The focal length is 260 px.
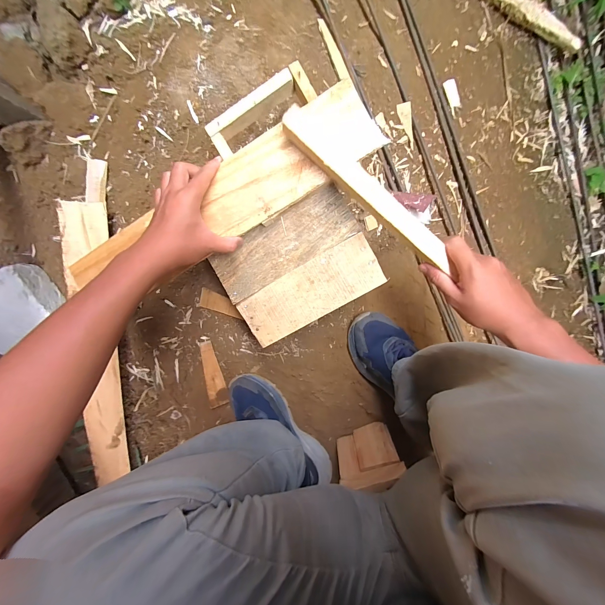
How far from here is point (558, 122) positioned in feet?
1.781

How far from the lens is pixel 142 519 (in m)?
0.194

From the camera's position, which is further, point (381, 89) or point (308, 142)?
point (381, 89)

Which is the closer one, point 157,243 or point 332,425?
point 157,243

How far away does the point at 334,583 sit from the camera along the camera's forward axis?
0.269 m

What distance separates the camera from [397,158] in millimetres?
526

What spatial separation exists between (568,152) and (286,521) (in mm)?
831

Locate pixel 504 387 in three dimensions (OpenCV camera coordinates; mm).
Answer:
(131, 55, 171)

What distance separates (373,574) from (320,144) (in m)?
0.502

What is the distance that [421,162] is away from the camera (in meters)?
0.532

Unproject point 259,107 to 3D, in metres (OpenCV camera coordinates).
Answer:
(-0.059, -0.271, 0.368)

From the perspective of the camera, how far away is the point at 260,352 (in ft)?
1.882

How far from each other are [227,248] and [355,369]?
336mm

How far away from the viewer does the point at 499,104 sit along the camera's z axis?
536mm

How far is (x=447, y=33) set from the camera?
523mm

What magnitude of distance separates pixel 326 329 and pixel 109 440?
57.4 centimetres

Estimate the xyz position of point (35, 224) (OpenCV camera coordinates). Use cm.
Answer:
(-59.5, -17.4, 59.1)

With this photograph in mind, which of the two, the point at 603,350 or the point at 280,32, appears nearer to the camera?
the point at 280,32

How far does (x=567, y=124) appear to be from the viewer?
1.780 feet

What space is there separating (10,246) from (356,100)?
785mm

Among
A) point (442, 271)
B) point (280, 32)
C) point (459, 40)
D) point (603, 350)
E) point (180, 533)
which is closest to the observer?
point (180, 533)

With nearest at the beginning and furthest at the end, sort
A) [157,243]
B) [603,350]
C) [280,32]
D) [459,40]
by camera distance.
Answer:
[157,243], [280,32], [459,40], [603,350]

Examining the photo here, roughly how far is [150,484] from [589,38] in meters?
1.007
